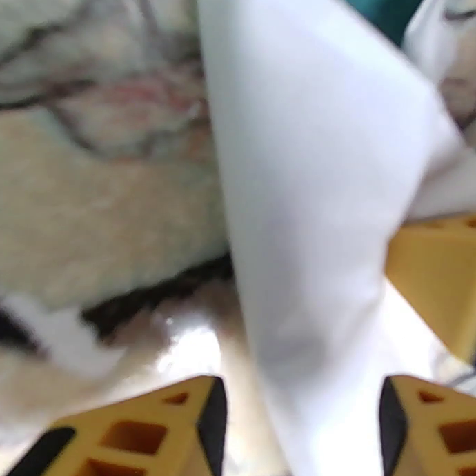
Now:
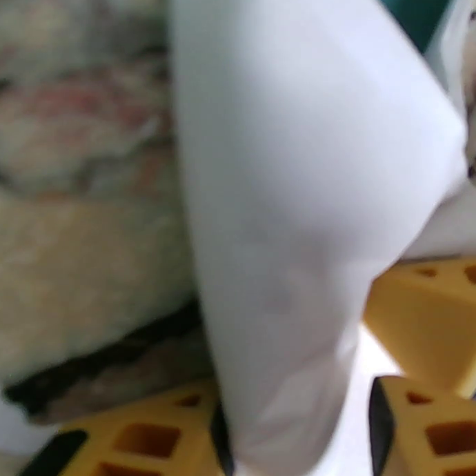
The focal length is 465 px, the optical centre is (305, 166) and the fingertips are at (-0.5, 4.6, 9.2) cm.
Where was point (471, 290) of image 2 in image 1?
[466, 231]
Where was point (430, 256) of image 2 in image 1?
[439, 214]
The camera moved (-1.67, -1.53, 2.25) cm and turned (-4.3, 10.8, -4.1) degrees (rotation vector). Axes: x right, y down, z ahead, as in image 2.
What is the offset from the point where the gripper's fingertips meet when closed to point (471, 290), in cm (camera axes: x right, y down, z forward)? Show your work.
In image 1: (466, 231)
Lens distortion: small
With the camera's turn undone = (466, 231) rotated by (4.3, -10.8, 4.1) degrees = (368, 201)
Shift in x = 368 - 471 = -103 px
Pixels from centre = 368 - 305 = 63 px
Depth = (focal length * move right - pixels from centre * move ahead) / shift = (465 * (-1.67) - 63 * 2.25) / (-103) = (-776.55 - 141.75) / (-103) = -918.3 / (-103) = 8.9 cm
Right of the camera ≈ 3.5 cm
Down from the camera ≈ 2.6 cm
Offset = (right, down, depth) - fingertips = (3.5, 2.6, 8.9) - (-0.5, 4.6, 9.2) = (4.0, -2.0, -0.3) cm
Between the fingers? no
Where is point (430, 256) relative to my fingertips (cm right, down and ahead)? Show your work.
In image 1: (439, 214)
Lens distortion: small
With the camera's turn undone = (439, 214) rotated by (4.3, -10.8, 4.1) degrees = (345, 184)
Shift in x = 345 - 430 = -85 px
Pixels from centre = 345 - 305 = 40 px
Depth = (focal length * move right - pixels from centre * move ahead) / shift = (465 * (-1.67) - 40 * 2.25) / (-85) = (-776.55 - 90) / (-85) = -866.55 / (-85) = 10.2 cm
Right of the camera ≈ 2.9 cm
Down from the camera ≈ 2.1 cm
Offset = (right, down, depth) - fingertips = (2.9, 2.1, 10.2) - (-0.5, 4.6, 9.2) = (3.4, -2.5, 1.0) cm
Between the fingers? no
